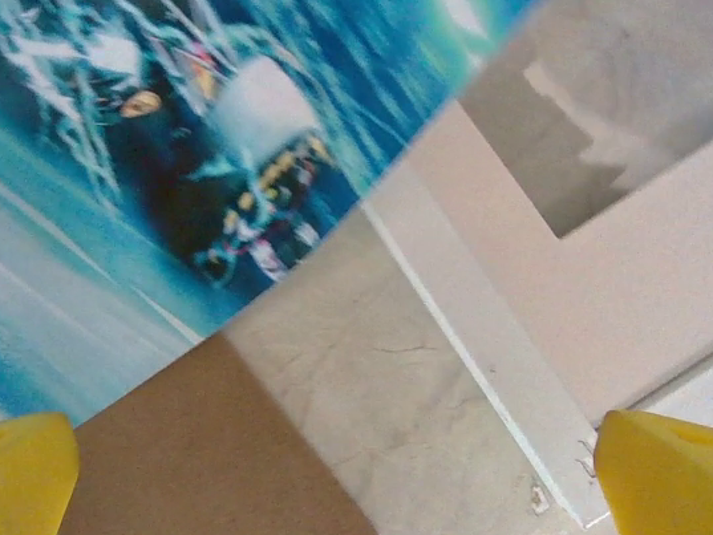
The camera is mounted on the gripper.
[request] how far is the brown backing board at (x=198, y=470) away from the gripper tips
Use a full sentence.
[reply] The gap between the jaw tips and the brown backing board at (x=198, y=470) is about 103 millimeters.
